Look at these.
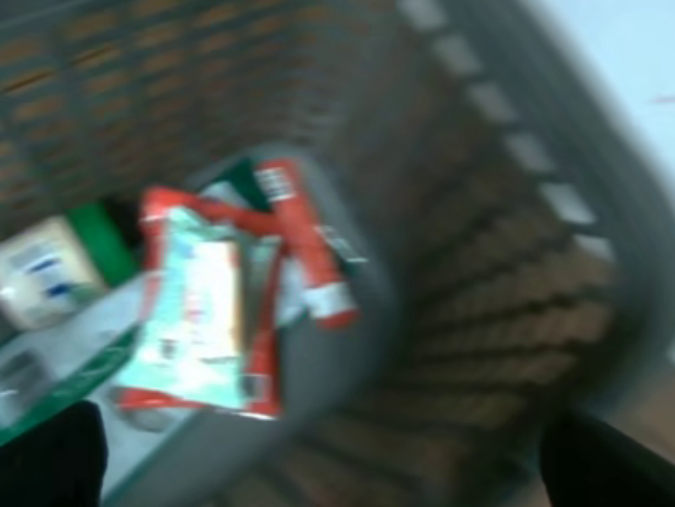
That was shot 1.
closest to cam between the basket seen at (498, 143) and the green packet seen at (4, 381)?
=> basket
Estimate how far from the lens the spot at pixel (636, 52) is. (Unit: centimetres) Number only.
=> 45.4
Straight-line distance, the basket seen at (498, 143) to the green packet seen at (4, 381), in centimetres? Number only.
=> 36.8
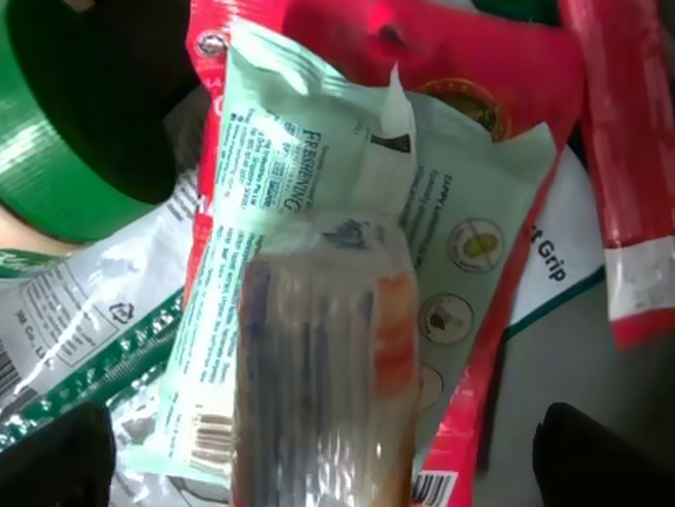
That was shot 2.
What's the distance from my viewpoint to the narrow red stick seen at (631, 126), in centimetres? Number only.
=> 16.3
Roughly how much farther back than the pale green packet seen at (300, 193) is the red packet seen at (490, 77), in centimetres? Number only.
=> 2.8
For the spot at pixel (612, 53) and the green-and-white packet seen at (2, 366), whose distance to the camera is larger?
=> green-and-white packet seen at (2, 366)
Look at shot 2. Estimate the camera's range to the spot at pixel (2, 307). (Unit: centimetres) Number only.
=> 18.8
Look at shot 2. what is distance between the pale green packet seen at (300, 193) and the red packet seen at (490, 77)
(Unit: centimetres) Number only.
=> 6.9
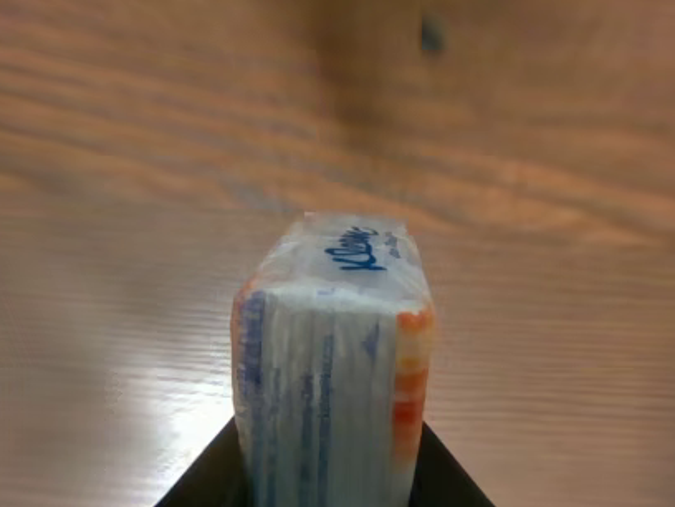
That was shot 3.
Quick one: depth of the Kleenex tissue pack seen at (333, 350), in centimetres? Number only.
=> 6.6
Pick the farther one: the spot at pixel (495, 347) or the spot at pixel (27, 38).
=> spot at pixel (495, 347)
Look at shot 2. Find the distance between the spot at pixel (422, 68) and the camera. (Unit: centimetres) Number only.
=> 15.1
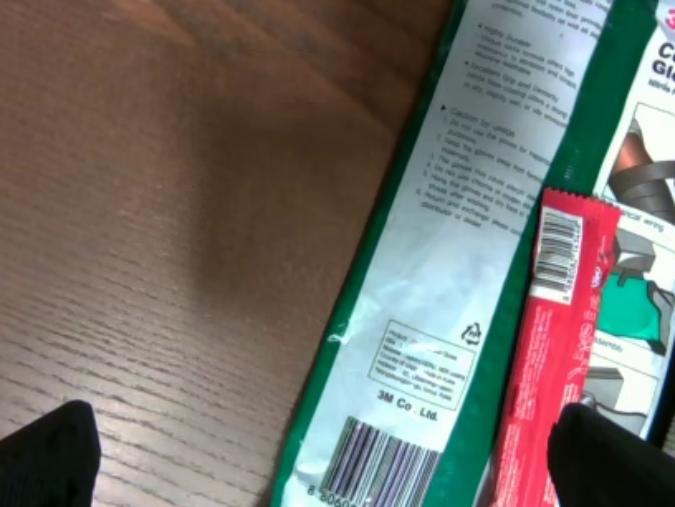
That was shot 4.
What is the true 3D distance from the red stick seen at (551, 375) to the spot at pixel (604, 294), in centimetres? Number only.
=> 3.8
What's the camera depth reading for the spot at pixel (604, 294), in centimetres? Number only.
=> 20.2
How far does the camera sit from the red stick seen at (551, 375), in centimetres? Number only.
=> 19.4
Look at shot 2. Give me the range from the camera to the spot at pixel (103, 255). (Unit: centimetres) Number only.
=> 17.8
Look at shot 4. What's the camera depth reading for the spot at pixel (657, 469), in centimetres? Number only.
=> 7.1
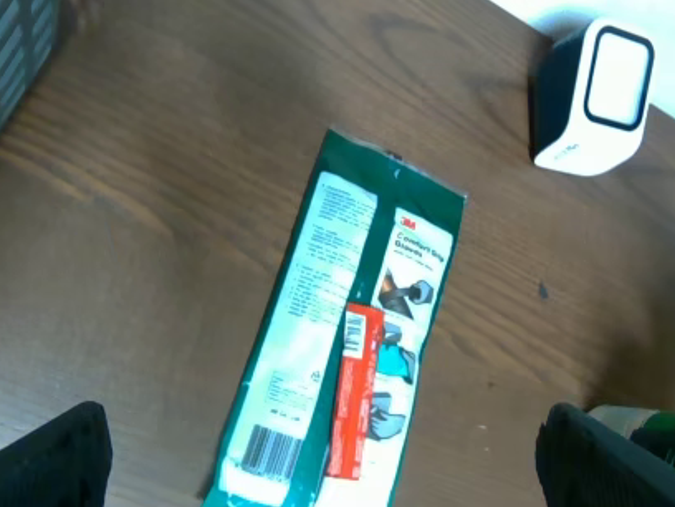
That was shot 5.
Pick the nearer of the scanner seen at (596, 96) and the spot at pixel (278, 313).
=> spot at pixel (278, 313)
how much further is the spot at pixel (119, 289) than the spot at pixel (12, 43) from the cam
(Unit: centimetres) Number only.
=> 8.1
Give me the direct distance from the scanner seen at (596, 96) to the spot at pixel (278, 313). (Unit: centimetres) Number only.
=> 33.5
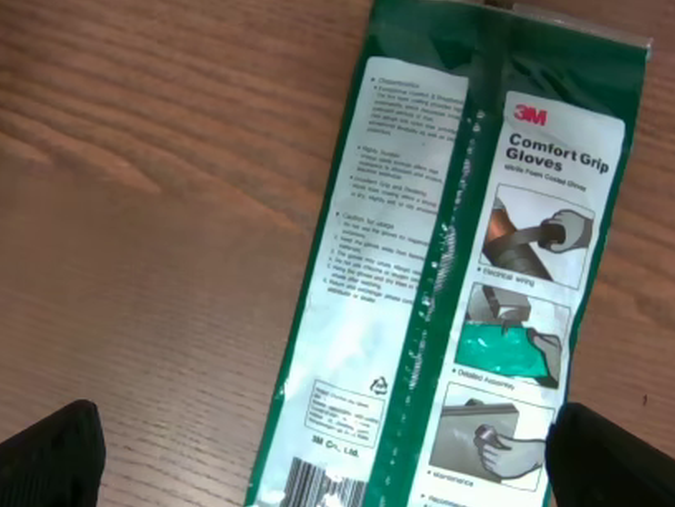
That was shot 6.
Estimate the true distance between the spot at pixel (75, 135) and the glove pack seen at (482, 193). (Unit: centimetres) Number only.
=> 20.7
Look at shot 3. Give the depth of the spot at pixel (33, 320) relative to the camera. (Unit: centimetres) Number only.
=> 23.9
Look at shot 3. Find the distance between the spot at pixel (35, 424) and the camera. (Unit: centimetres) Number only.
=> 24.8
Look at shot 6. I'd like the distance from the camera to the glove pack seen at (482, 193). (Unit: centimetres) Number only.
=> 25.3
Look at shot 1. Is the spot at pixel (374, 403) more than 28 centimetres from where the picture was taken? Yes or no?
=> yes
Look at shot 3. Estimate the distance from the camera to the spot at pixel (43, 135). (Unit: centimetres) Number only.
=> 22.5
